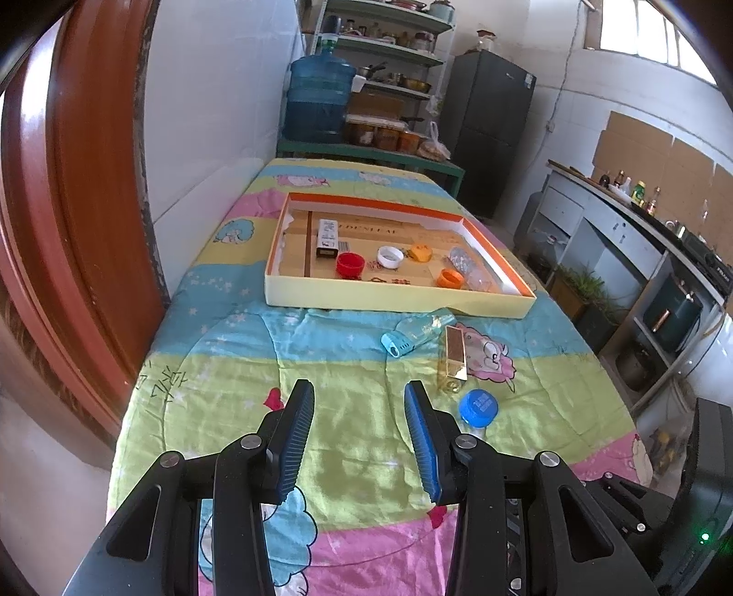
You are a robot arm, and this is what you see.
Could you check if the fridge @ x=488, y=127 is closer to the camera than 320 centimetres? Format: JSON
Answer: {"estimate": true}
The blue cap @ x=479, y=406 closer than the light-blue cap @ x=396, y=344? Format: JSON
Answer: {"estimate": true}
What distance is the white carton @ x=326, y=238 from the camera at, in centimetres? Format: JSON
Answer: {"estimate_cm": 33.3}
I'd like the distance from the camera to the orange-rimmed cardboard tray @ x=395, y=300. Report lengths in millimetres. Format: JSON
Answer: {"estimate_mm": 266}
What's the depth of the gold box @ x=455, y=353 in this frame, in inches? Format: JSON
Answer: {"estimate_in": 8.9}
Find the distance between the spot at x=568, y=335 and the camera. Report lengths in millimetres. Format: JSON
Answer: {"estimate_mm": 314}
